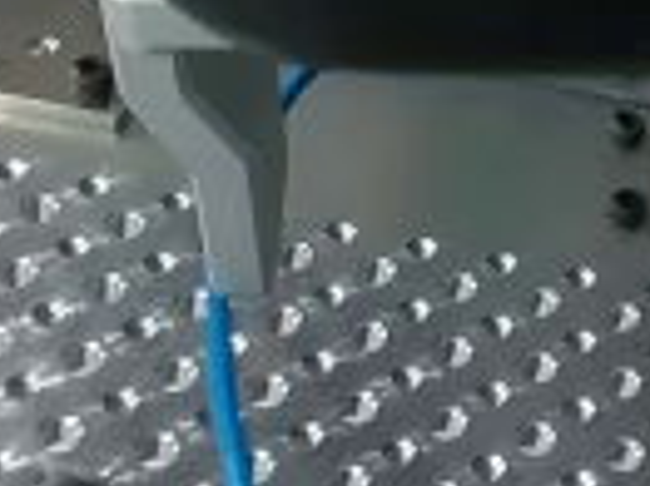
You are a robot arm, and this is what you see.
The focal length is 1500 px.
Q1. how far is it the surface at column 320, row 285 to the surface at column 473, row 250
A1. about 41 mm

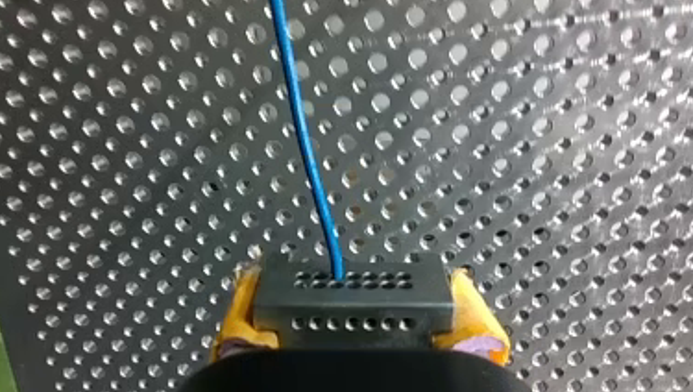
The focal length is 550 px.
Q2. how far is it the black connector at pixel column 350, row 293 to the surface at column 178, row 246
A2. about 235 mm

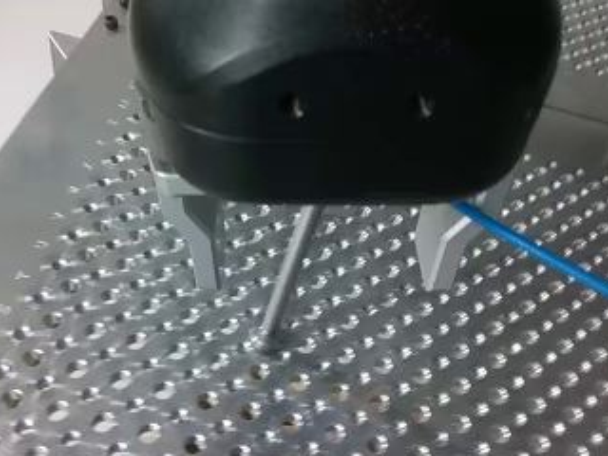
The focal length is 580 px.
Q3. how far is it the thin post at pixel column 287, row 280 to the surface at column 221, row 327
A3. about 60 mm

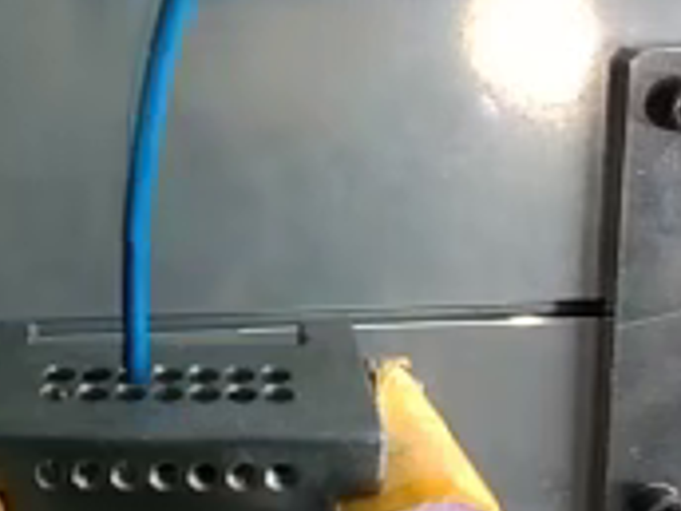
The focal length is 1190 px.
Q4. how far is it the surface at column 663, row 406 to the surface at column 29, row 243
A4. about 128 mm

